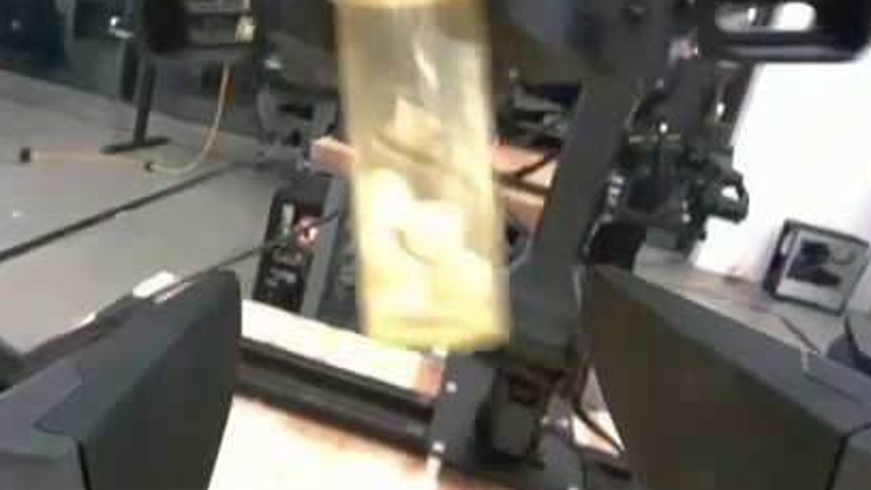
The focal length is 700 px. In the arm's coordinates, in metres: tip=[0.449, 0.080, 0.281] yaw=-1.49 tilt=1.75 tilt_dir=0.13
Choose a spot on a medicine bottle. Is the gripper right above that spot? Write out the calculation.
Medicine bottle: pixel (418, 131)
Spot straight below the gripper: (409, 298)
Error right in the picture ≈ -0.005 m
Error up in the picture ≈ -0.002 m
Picture right, in the arm's axes = (cos(yaw), sin(yaw)) = (cos(-1.49), sin(-1.49)) = (0.081, -0.997)
Picture up, in the arm's axes = (-sin(yaw), cos(yaw)) = (0.997, 0.081)
Move = error right × picture right + error up × picture up = -0.005 × (0.081, -0.997) + (-0.002) × (0.997, 0.081) = (-0.002, 0.005) m
Target = tip + move = (0.449, 0.080) + (-0.002, 0.005) = (0.447, 0.085) m
Length of the move = √((-0.002)² + 0.005²) = 0.005 m
Lined up (within 0.02 m)? 0.005 < 0.02, so yes
